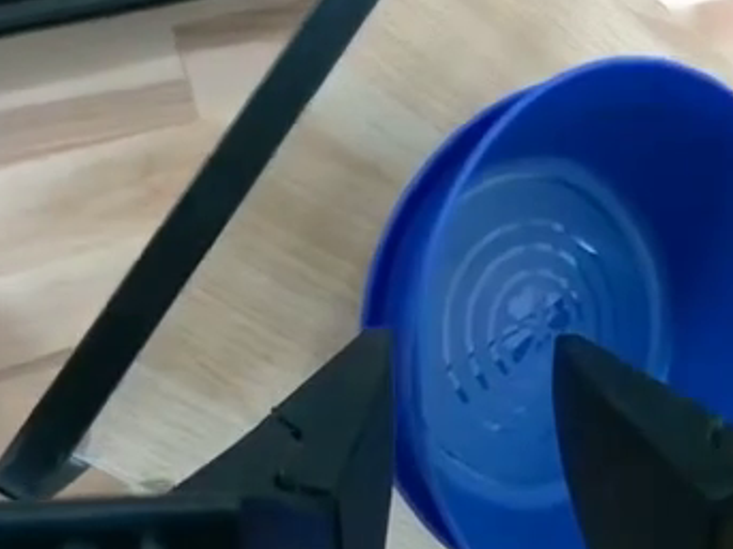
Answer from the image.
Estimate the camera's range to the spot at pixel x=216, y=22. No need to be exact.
Approx. 0.34 m
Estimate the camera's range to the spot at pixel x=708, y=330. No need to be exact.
Approx. 0.17 m
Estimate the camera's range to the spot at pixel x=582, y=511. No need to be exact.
Approx. 0.09 m
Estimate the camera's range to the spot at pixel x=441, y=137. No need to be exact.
Approx. 0.19 m
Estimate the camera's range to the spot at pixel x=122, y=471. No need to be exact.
Approx. 0.18 m
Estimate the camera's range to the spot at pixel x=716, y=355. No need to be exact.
Approx. 0.17 m
